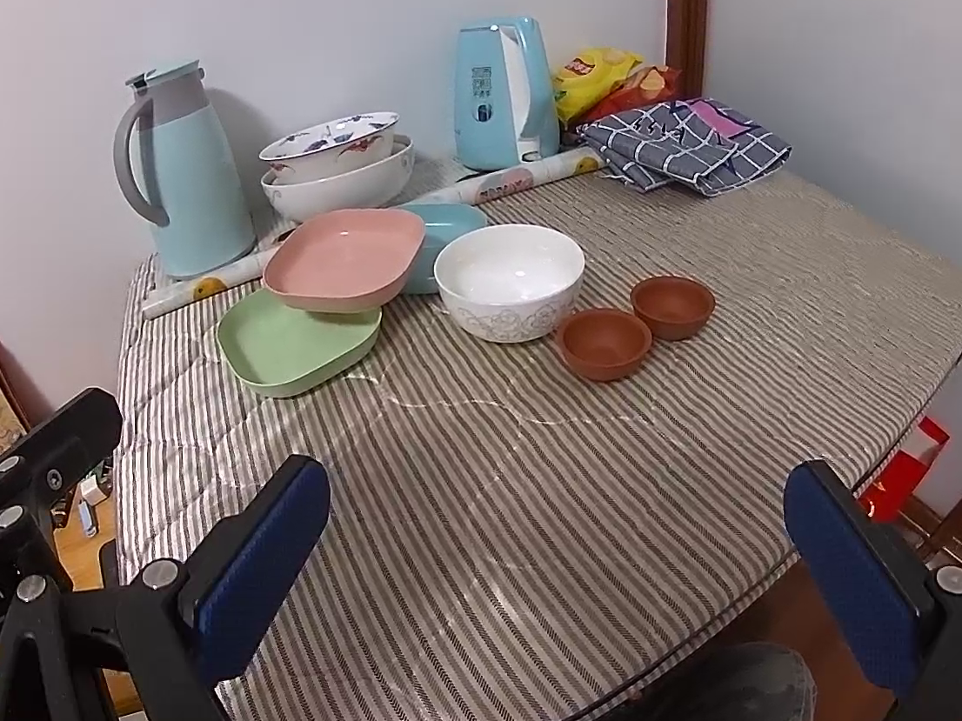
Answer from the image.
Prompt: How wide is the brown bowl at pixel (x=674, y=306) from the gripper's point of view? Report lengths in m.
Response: It's about 0.069 m across.

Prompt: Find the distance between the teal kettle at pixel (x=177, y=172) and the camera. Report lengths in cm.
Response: Close to 45.2 cm.

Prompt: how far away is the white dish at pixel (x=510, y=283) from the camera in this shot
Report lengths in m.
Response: Estimated at 0.468 m.

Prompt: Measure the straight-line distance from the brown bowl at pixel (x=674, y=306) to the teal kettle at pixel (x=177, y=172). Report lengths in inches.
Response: Around 20.7 in.

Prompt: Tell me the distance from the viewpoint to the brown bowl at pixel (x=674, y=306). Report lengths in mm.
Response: It's about 455 mm away.

